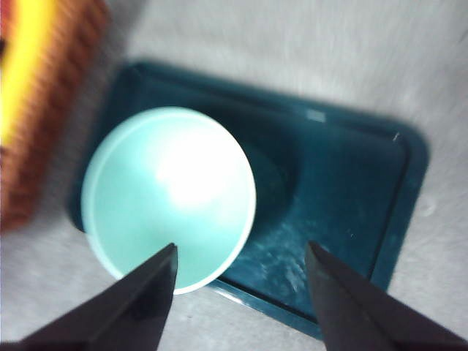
(1) Looking at the gripper, is the bowl located at <169, 194> off to its left or its right?
Solution: left
(2) How far forward of the tool tip is the bowl located at <169, 194>, along the tool axis (centimetres)?
Solution: 14.3
